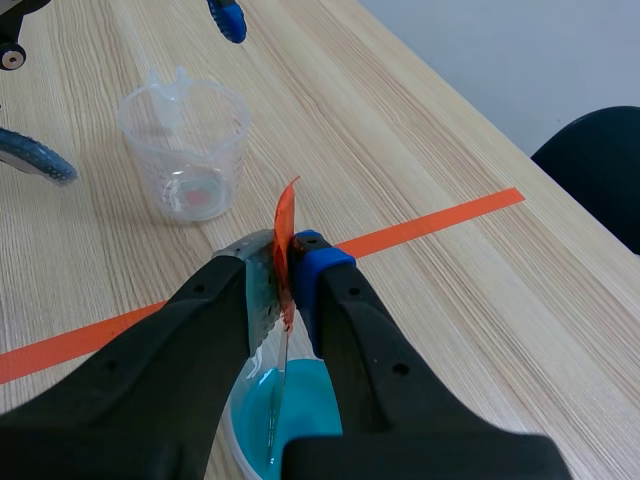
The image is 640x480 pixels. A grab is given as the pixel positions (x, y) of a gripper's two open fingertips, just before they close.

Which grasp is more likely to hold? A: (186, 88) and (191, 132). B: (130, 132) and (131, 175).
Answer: A

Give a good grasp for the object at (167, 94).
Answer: [[112, 192], [167, 146]]

